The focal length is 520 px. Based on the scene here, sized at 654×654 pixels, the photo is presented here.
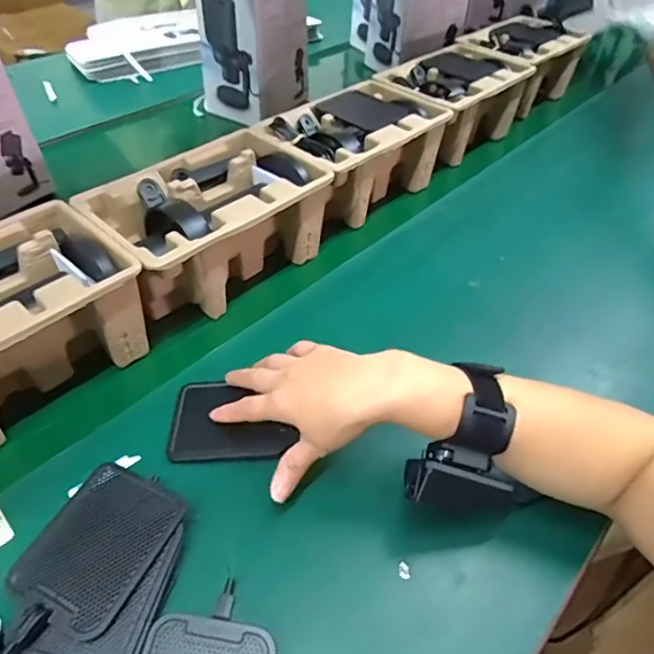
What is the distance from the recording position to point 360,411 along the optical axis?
33.7 centimetres

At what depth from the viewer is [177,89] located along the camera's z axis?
97.5 cm

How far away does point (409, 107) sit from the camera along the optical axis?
0.672m

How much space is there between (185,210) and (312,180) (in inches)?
5.65

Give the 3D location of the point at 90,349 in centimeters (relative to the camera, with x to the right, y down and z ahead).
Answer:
(-23.7, 2.3, 52.2)

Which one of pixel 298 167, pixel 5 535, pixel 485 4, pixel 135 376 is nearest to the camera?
pixel 5 535

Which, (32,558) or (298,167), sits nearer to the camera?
(32,558)

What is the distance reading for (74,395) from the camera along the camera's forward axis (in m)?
0.474

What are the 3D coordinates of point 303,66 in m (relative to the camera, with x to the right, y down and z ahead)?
(-0.040, -0.445, 0.887)

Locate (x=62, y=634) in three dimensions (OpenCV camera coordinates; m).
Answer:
(-0.158, 0.184, 0.311)

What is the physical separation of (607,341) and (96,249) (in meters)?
0.504

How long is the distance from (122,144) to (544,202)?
1.268 metres

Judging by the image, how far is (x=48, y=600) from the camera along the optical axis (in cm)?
32.2

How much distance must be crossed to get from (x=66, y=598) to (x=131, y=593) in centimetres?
3.9

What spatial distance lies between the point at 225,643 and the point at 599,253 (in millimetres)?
619

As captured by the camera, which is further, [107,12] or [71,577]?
[107,12]

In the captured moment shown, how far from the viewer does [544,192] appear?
0.751 metres

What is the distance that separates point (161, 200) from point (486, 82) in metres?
0.507

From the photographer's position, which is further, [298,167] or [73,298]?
[298,167]

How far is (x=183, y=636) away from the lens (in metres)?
0.320

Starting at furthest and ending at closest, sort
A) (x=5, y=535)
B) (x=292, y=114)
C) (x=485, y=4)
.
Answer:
(x=485, y=4), (x=292, y=114), (x=5, y=535)

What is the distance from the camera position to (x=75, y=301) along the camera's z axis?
40.7 cm

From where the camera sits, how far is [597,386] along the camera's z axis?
478 millimetres
